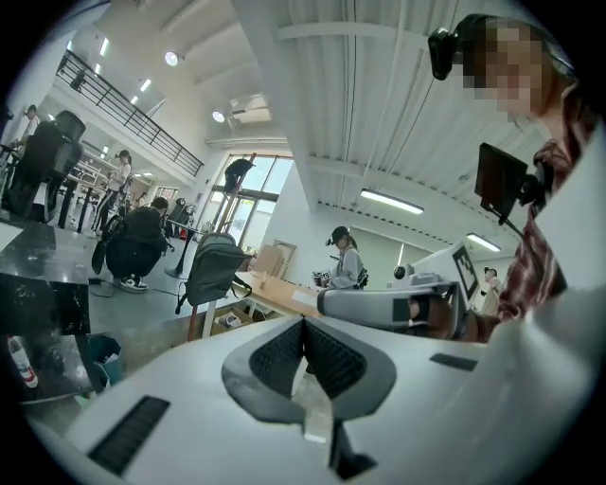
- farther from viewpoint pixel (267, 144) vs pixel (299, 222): Pixel (267, 144)
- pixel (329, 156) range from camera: 223cm
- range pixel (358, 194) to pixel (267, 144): 437cm
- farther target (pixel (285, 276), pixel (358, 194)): Pixel (285, 276)
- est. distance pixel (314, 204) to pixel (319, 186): 73cm
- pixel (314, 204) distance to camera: 392cm
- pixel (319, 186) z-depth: 324cm
